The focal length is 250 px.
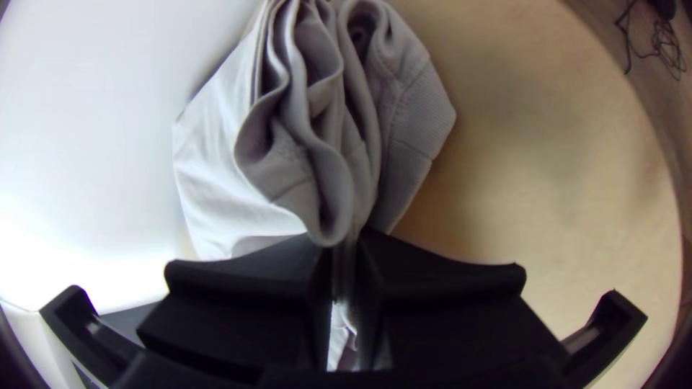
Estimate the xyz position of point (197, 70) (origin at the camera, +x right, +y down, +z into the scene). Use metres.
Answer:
(-0.163, -0.104, 0.227)

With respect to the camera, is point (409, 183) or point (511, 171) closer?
point (511, 171)

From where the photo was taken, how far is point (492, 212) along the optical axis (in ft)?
0.265

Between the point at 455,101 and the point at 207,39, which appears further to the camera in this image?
the point at 207,39

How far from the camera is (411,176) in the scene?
0.094 metres

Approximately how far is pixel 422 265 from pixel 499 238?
0.163 ft

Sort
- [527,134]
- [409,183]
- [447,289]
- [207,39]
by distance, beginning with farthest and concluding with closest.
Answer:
[207,39], [409,183], [527,134], [447,289]

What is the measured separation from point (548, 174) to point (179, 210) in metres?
0.580

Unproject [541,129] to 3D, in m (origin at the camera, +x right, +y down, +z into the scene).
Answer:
(0.067, -0.012, 0.064)

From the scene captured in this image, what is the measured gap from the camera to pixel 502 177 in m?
0.076

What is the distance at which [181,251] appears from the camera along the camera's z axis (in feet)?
1.924

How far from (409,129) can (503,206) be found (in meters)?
0.047

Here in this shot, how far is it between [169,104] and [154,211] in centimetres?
28.2

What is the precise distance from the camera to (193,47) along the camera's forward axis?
199mm

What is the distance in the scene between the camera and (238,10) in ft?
0.641

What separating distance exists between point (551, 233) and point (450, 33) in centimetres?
8.5

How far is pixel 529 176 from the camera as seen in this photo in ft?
0.227

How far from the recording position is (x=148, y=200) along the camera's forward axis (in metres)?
0.346

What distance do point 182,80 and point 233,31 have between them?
0.081 metres

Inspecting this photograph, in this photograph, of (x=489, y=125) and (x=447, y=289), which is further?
(x=489, y=125)

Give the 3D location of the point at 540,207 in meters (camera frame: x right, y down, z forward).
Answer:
(0.070, 0.015, 0.068)

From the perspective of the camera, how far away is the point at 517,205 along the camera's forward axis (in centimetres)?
7.4

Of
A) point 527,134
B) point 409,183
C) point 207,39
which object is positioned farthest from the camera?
point 207,39
